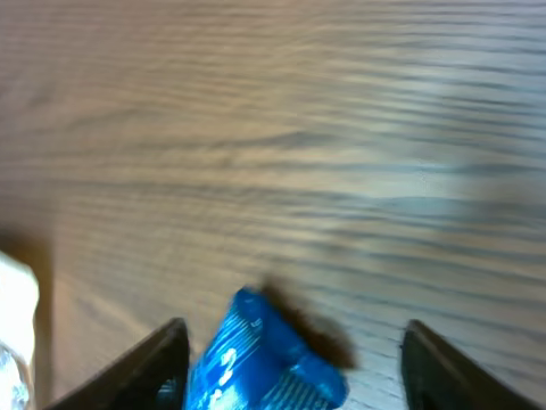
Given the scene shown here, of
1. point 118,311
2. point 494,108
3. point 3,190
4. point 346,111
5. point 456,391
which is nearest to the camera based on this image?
point 456,391

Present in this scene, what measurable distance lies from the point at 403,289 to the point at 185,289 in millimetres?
114

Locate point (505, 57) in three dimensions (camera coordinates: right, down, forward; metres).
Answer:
(0.079, -0.050, 0.120)

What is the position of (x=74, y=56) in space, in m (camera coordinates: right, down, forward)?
(-0.117, -0.088, 0.224)

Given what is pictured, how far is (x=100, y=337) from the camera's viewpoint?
0.241 metres

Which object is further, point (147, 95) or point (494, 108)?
point (147, 95)

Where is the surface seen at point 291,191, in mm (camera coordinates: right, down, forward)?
(9, -6, 165)

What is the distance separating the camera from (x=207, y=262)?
7.54 inches

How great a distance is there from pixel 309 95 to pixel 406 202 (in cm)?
6.0

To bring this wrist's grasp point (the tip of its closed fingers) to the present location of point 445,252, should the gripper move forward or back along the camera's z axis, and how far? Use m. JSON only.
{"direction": "forward", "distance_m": 0.041}

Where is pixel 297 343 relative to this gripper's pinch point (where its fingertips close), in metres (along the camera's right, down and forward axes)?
(0.006, 0.025, 0.064)

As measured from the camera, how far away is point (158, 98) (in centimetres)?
19.6

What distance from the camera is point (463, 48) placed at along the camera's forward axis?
0.413 ft

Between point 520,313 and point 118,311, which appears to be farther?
point 118,311

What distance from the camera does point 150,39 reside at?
7.64 inches

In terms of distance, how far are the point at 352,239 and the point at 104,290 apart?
164 mm

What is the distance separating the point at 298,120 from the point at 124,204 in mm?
118

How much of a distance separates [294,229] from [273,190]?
20 mm

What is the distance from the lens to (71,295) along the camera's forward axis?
250 millimetres

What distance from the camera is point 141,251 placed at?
214 mm

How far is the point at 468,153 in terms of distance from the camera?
0.129 metres

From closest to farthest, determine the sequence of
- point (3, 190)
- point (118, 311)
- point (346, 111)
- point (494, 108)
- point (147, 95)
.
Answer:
1. point (494, 108)
2. point (346, 111)
3. point (147, 95)
4. point (118, 311)
5. point (3, 190)

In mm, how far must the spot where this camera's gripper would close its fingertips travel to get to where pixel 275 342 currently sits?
63

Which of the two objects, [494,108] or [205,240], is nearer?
[494,108]

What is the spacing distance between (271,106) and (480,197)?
93 millimetres

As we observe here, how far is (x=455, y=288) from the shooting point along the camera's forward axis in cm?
13.6

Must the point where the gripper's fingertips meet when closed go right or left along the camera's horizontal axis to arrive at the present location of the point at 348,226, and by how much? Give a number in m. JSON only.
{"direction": "right", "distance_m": 0.027}
